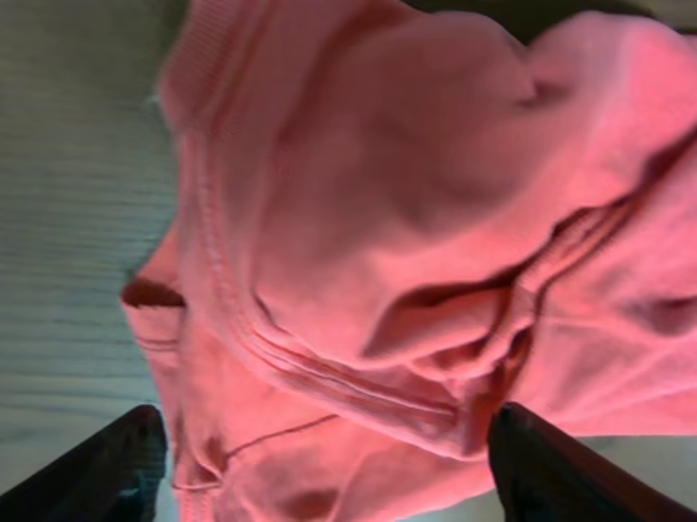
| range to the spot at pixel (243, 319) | 6.6in. |
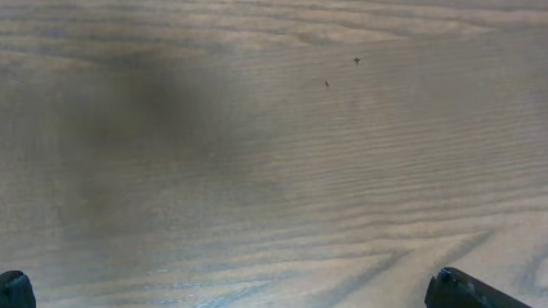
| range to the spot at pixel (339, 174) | 13.3in. |
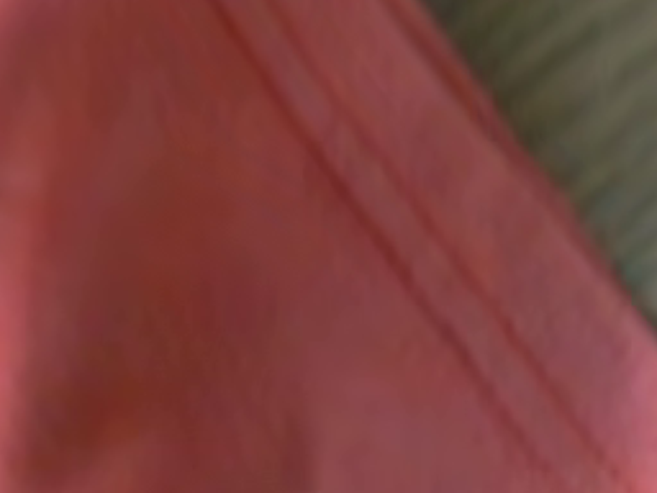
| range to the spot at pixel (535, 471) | 4.5in. |
